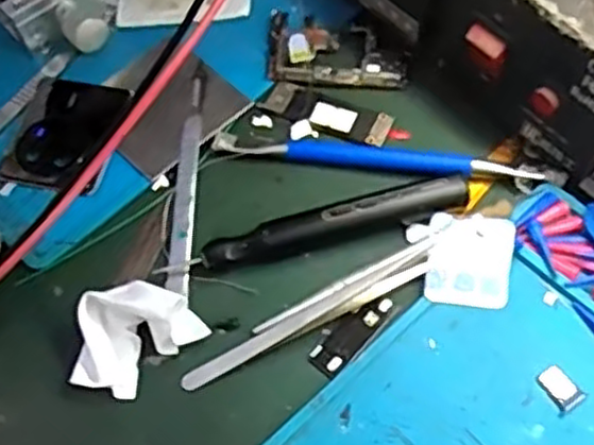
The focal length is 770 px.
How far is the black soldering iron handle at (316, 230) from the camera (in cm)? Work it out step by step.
Edges: (195, 263), (469, 185)
Physical span ≈ 12.9 cm
Span in pixels = √((469 − 195)² + (263 − 185)²) = 285 px
Depth = focal length × physical span ÷ span in pixels = 770 × 12.9 ÷ 285 = 34.9 cm
